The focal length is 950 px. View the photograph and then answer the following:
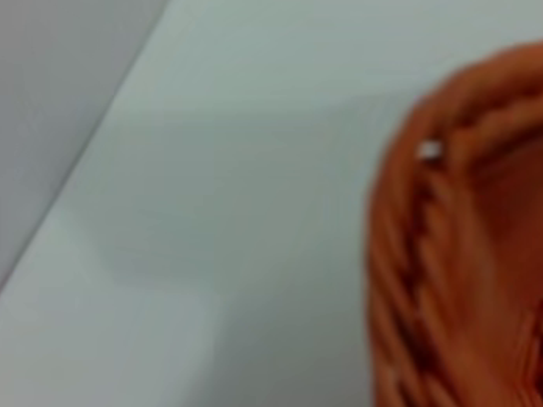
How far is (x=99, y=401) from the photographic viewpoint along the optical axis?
0.28 m

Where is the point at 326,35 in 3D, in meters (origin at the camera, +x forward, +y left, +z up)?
(0.294, -0.017, 0.052)

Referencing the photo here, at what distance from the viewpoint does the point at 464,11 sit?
0.951 feet

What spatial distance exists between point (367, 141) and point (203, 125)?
5.1cm

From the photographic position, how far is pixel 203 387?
0.27 metres

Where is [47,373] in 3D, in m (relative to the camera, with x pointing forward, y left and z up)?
(0.283, 0.067, -0.051)

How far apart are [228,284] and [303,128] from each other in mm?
52

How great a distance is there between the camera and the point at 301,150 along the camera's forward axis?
0.933ft

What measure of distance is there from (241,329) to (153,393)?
0.03m

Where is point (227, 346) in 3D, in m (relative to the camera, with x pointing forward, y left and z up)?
(0.275, 0.013, -0.041)

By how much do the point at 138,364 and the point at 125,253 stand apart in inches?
1.32

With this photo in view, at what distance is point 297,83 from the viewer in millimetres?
291

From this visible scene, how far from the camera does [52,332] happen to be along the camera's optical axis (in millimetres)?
285

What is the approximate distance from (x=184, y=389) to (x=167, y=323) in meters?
0.02

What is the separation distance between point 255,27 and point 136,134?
0.05 metres

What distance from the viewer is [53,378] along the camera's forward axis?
282 millimetres

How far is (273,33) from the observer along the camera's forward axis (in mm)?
297

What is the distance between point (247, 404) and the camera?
270 millimetres
